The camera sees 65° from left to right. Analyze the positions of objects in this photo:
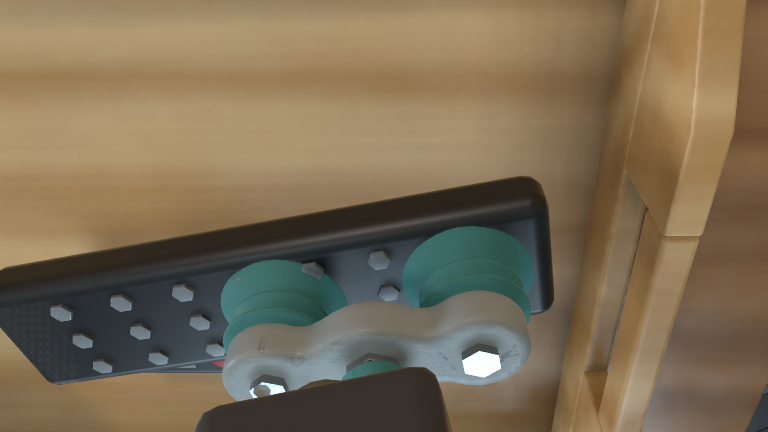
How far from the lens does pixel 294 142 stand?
0.214 meters

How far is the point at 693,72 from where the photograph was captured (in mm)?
137

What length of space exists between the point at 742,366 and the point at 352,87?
220mm

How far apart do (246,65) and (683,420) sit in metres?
0.265

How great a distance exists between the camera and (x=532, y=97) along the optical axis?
0.201m

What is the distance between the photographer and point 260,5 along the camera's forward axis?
18.8 cm

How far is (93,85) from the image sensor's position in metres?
0.205

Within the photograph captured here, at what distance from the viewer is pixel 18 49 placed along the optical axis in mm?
199

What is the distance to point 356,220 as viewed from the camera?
0.145 meters

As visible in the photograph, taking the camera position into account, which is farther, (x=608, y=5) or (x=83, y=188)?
(x=83, y=188)

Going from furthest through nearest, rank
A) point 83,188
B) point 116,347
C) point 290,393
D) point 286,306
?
point 83,188 > point 116,347 > point 286,306 > point 290,393

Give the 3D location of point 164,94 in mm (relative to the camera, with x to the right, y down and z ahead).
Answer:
(-75, -42, 206)

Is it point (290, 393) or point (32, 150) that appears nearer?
point (290, 393)

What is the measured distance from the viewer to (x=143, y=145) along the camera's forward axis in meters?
0.218

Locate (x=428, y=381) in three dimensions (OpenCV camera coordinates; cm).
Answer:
(0.5, 2.0, 7.3)

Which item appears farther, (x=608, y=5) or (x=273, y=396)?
(x=608, y=5)

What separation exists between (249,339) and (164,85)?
0.360ft

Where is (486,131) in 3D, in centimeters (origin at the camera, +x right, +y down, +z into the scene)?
(3.6, -2.9, 20.9)

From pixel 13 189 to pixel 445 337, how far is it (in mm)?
190

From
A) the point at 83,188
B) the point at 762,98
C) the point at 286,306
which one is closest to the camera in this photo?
the point at 286,306

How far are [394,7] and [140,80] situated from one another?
0.090 metres

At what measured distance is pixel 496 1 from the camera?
0.604 ft

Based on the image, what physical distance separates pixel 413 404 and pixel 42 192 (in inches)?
8.35
